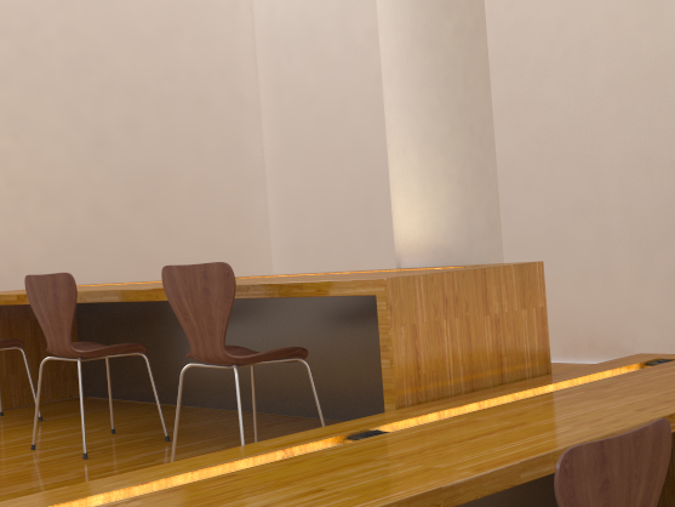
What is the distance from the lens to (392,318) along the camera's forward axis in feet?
10.2

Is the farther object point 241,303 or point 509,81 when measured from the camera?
point 509,81

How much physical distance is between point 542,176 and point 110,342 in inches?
96.7

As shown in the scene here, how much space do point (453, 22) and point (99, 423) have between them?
2.37 meters

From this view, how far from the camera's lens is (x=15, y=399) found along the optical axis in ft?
18.6

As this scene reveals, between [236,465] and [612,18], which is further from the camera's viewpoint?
[612,18]

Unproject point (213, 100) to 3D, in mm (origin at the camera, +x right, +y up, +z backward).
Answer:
(-828, 1030, -7247)

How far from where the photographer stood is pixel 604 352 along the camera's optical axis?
5.55 m

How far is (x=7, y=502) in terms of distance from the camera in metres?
2.27

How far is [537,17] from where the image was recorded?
573cm

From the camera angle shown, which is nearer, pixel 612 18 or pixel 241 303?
pixel 241 303

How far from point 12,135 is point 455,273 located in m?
3.78

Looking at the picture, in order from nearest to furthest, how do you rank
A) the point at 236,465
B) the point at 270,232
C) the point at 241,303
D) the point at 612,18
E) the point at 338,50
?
the point at 236,465
the point at 241,303
the point at 612,18
the point at 338,50
the point at 270,232

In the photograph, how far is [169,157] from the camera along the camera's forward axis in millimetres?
6987

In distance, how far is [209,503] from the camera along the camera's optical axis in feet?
6.90

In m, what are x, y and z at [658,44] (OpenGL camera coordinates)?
(1.58, 1.03, -5.21)

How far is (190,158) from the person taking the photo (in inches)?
279

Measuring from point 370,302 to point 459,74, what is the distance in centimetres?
95

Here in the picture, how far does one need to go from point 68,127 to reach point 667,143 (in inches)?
137

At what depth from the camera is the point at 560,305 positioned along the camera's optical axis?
18.8 feet

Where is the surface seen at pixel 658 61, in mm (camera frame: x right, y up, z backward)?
(1577, 943, -5213)

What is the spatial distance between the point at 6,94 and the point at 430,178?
3.22 meters

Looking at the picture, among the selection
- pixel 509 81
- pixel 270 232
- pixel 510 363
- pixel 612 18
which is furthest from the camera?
pixel 270 232
